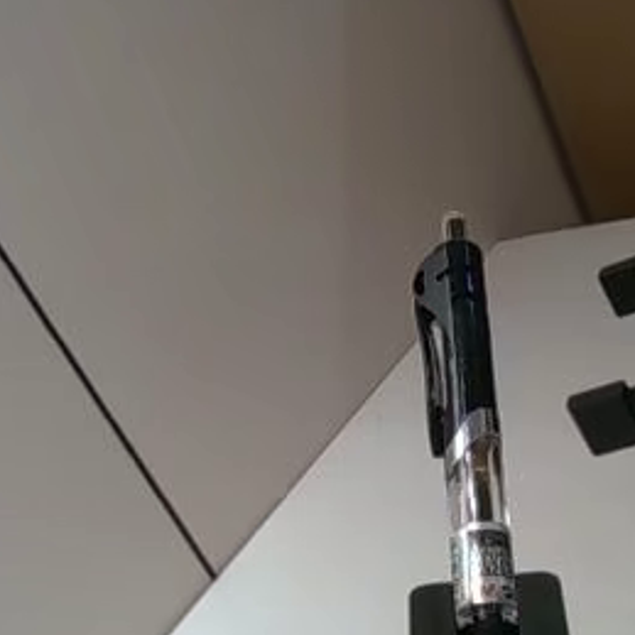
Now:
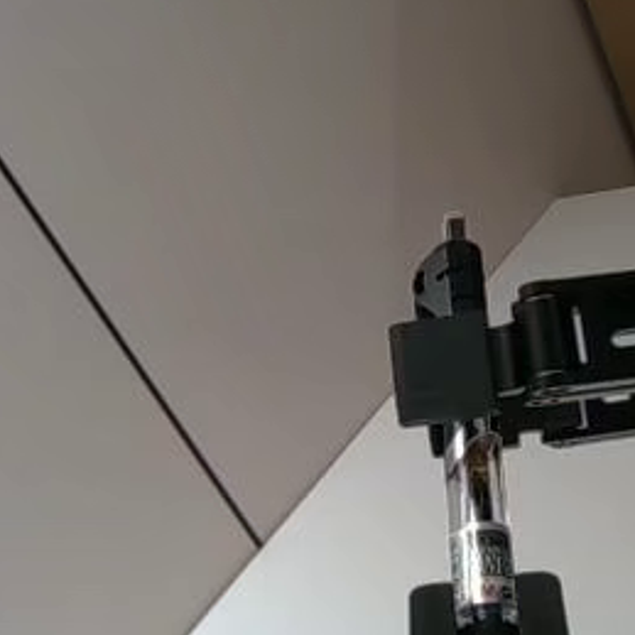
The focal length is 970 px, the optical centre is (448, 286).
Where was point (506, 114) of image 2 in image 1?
[452, 152]
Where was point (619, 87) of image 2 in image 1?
[559, 129]
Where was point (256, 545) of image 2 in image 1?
[210, 576]
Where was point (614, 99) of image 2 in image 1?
[554, 141]
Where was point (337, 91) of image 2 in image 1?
[290, 125]
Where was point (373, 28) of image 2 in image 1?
[326, 65]
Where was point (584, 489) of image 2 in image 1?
[539, 507]
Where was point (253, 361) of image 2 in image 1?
[207, 389]
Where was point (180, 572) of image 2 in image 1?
[132, 602]
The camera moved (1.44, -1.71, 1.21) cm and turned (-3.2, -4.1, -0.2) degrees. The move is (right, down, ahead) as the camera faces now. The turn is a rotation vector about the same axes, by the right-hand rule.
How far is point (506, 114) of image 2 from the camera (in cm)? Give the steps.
In image 1: (452, 152)
Lens distortion: small
Without the rotation = (452, 152) rotated by (3.2, 4.1, 0.2) degrees = (523, 96)
Parallax in y = 96 - 114 = -18 px
Pixels from centre = 96 - 286 = -190 px
Depth = (focal length * move down - pixels from centre * move ahead) / parallax = (970 * (-1.71) - (-190) * 1.21) / (-18) = (-1658.7 - (-229.9)) / (-18) = -1428.8 / (-18) = 79.4 cm
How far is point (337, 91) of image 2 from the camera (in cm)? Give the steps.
In image 1: (290, 125)
Lens distortion: small
Without the rotation = (290, 125) rotated by (3.2, 4.1, 0.2) degrees = (360, 70)
Parallax in x = 360 - 337 = 23 px
Pixels from centre = 360 - 448 = -88 px
Depth = (focal length * move right - pixels from centre * move ahead) / parallax = (970 * 1.44 - (-88) * 1.21) / 23 = (1396.8 - (-106.48)) / 23 = 1503.28 / 23 = 65.4 cm
